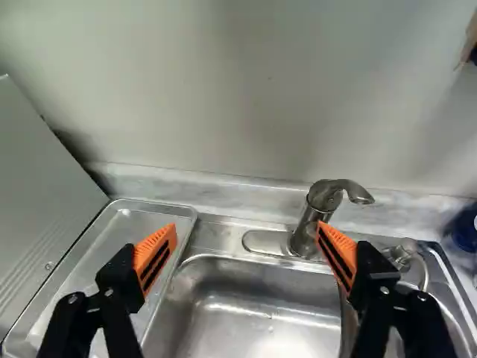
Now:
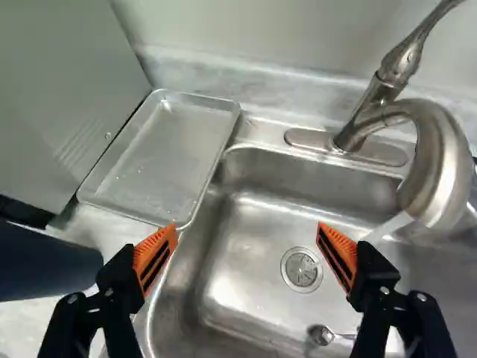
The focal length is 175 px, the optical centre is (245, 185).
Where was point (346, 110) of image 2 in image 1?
[296, 208]
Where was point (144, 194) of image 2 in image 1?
hidden
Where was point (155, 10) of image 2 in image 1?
[111, 140]
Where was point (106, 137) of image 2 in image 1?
[46, 267]
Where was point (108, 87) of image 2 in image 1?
[53, 217]
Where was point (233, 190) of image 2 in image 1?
[197, 297]
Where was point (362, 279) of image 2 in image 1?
on the gripper
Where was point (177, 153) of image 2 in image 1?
hidden
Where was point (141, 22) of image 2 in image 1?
[99, 147]
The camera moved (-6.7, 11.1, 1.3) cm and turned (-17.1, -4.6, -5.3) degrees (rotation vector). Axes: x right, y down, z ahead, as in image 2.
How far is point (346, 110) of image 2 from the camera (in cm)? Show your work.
Same point in image 1: (296, 208)
Lens distortion: small
With the camera's turn undone = (296, 208) rotated by (17.1, 4.6, 5.3) degrees = (312, 161)
Disparity in y = 161 − 110 = 51 px
Pixels from centre = 161 − 185 = -24 px
Depth = (focal length × move down − pixels from centre × move ahead) ÷ disparity = (175 × 11.1 − (-24) × 1.3) ÷ 51 = (1942.5 − (-31.2)) ÷ 51 = 1973.7 ÷ 51 = 38.7 cm
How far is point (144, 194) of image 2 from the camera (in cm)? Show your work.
Same point in image 1: hidden, so can't triangulate
Estimated depth ≈ 33.0 cm
